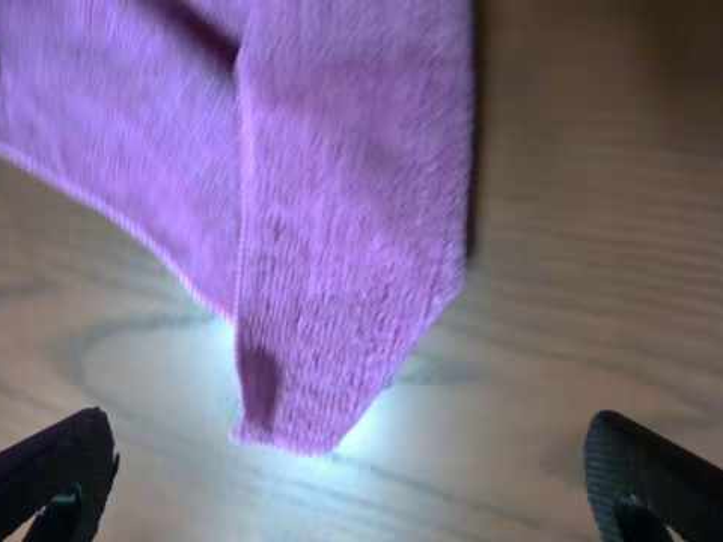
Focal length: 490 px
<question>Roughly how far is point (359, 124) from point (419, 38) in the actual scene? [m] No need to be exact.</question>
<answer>0.03 metres.</answer>
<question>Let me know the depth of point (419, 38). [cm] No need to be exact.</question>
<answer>15 centimetres.</answer>
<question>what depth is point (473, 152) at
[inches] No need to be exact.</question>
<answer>7 inches.</answer>
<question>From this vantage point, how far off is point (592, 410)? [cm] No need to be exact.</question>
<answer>19 centimetres.</answer>
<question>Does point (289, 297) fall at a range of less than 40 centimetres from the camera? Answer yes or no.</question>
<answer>Yes.</answer>
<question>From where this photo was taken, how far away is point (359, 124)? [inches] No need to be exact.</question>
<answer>6 inches.</answer>
